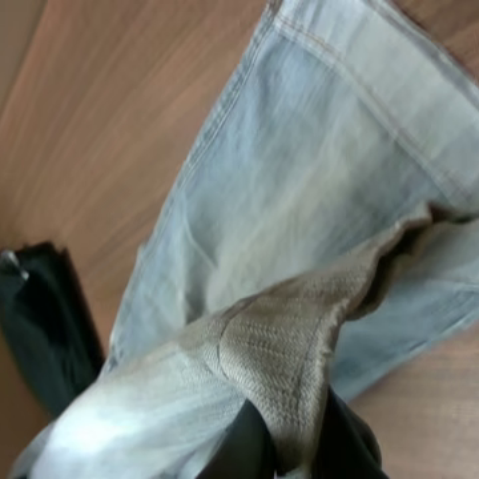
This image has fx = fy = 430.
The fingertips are 13.7 cm off the tabletop.
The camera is 19.6 cm above the tabletop.
